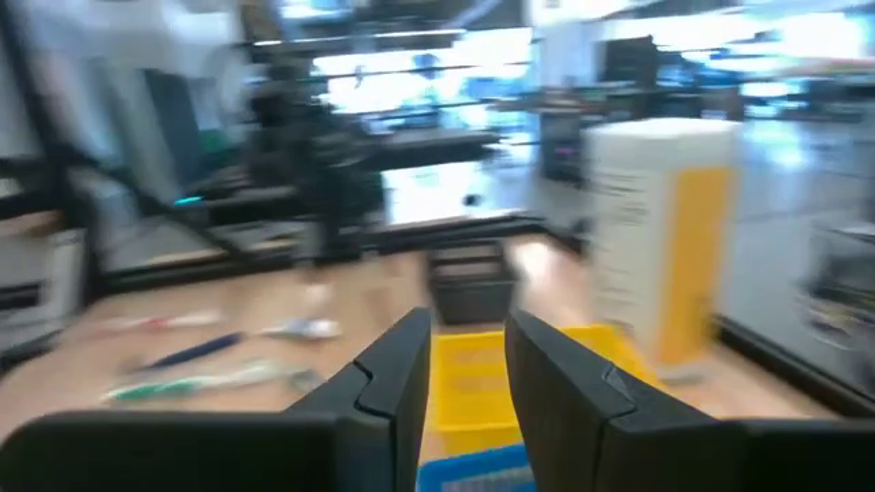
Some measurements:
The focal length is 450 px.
Q1. what's the side-to-side gap from the fingers to the blue basket near (494, 470)
Options: left: 2.3 cm | right: 2.3 cm
A1. right: 2.3 cm

Q2. What's the forward offset of the blue basket near (494, 470) from the fingertips along the tool axis?
Options: 9.3 cm | 6.0 cm | 3.8 cm
A2. 9.3 cm

